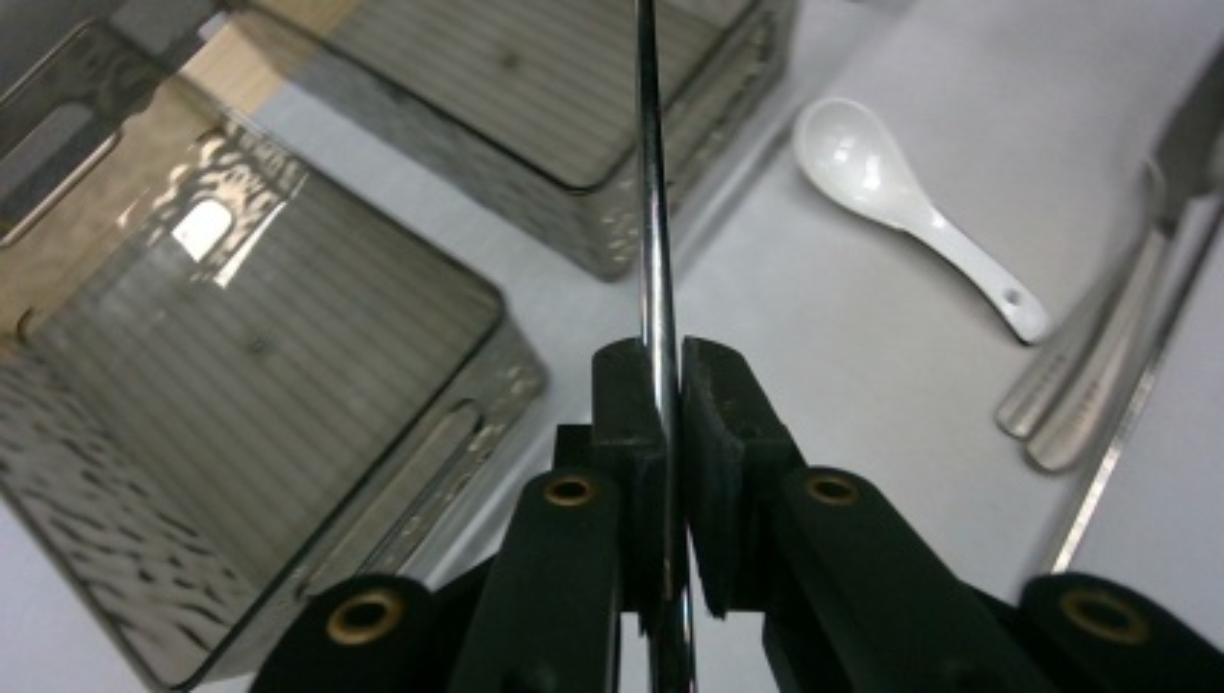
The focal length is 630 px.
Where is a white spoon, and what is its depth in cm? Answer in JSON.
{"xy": [913, 218], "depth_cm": 27.2}
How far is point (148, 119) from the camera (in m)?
0.327
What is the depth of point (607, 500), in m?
0.069
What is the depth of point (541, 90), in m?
0.327
